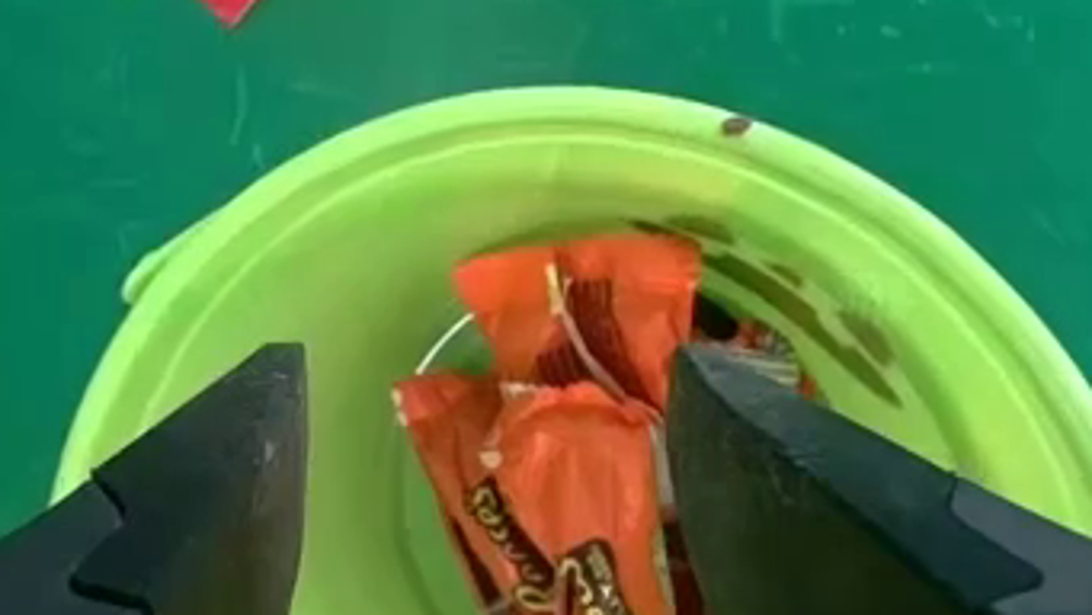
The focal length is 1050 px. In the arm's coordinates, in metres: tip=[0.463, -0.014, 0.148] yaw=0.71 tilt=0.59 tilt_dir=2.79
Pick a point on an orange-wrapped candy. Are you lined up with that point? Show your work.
Orange-wrapped candy: at (578, 523)
Going straight down, the gripper lands at: (621, 397)
Error right in the picture: about -0.009 m
Error up in the picture: about -0.023 m
Picture right, in the arm's axes = (cos(yaw), sin(yaw)) = (cos(0.71), sin(0.71)) = (0.758, 0.652)
Picture up, in the arm's axes = (-sin(yaw), cos(yaw)) = (-0.652, 0.758)
Move = error right * picture right + error up * picture up = -0.009 * (0.758, 0.652) + (-0.023) * (-0.652, 0.758) = (0.008, -0.023) m
New position = tip + move = (0.463, -0.014) + (0.008, -0.023) = (0.471, -0.037) m
Length of the move = sqrt(0.008^2 + (-0.023)^2) = 0.024 m
Lined up (within 0.02 m)? 0.024 >= 0.02, so no
